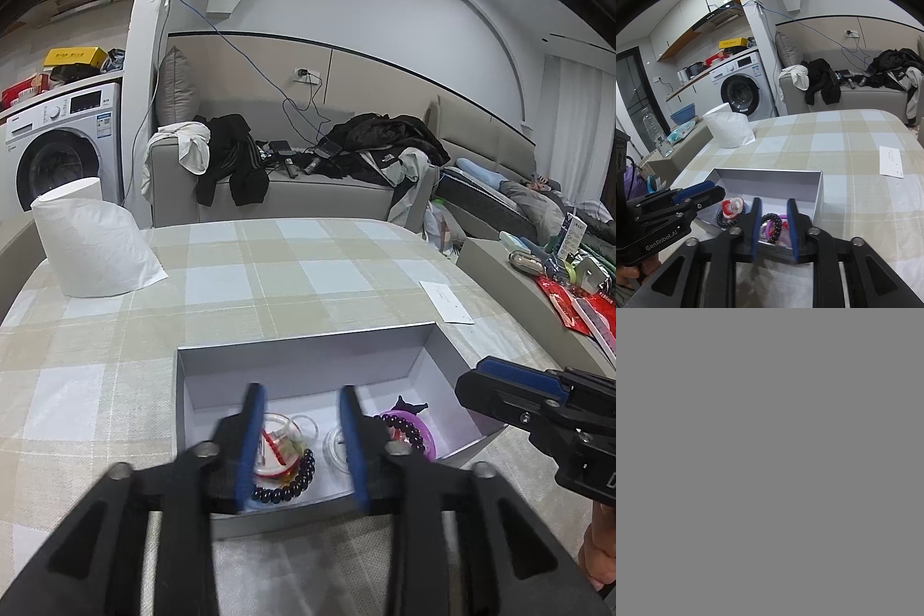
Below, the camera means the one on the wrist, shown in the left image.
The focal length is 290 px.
Estimate how far from the lens the surface at <94, 310> is. Roughly is fine. Reply in plain English. 0.25 metres or so.
I'd like the distance from the camera to the grey open box at <299, 360>. Roughly is fine. Reply in plain English. 0.18 metres from the camera.
Please compare the white paper roll at <91, 242> and the white card at <447, 301> and say which is nearer to the camera. Reply in plain English. The white paper roll is nearer.
farther from camera: the surface at <403, 474> or the surface at <393, 183>? Reply in plain English. Probably the surface at <393, 183>.
